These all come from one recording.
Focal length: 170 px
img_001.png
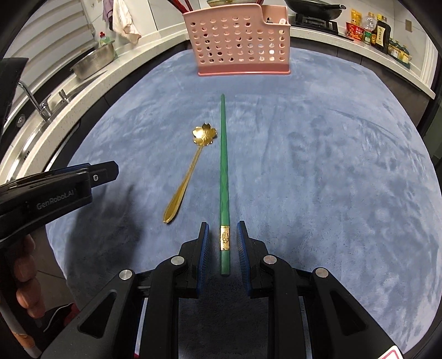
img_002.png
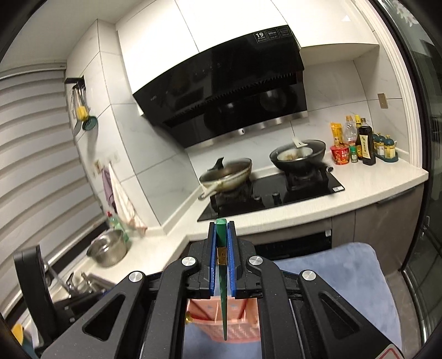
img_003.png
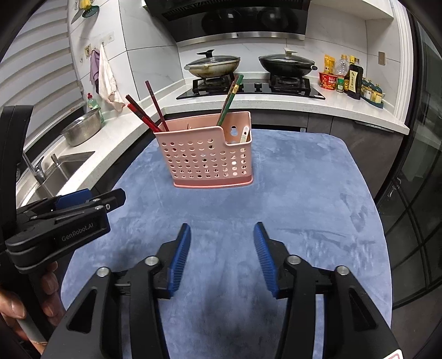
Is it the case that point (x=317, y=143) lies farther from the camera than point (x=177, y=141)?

Yep.

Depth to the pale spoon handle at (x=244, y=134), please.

The pale spoon handle at (x=244, y=134) sits 34.5 cm from the camera.

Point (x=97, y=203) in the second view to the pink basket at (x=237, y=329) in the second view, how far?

In the real scene, point (x=97, y=203) in the second view and the pink basket at (x=237, y=329) in the second view are separated by 113.3 cm, point to point.

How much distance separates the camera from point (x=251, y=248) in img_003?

The z-distance from the camera to point (x=251, y=248) in img_003 is 27.1 cm.

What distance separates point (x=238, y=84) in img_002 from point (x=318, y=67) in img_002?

A string stretched from point (x=238, y=84) in img_002 to point (x=318, y=67) in img_002 would measure 64.2 cm.

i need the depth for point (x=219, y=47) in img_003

Along the camera's viewing axis, point (x=219, y=47) in img_003 is 92.7 cm out.

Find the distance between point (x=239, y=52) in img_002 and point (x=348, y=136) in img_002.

A string stretched from point (x=239, y=52) in img_002 to point (x=348, y=136) in img_002 would measure 86.2 cm.

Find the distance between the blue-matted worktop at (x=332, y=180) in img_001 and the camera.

The camera's distance to the blue-matted worktop at (x=332, y=180) in img_001 comes out to 14.2 cm.

